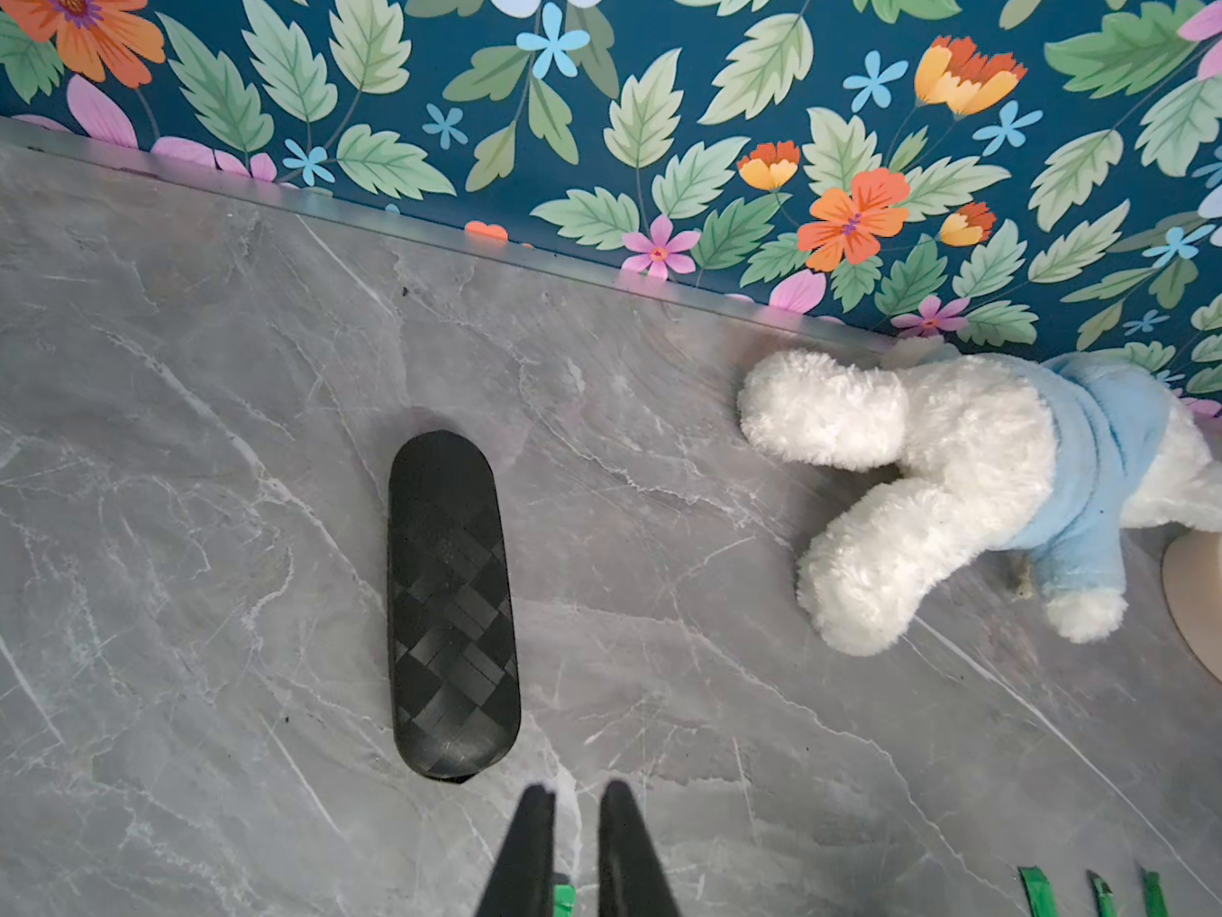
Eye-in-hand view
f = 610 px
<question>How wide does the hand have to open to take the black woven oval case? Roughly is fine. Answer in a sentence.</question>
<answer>The width across the black woven oval case works out to 6 cm.</answer>
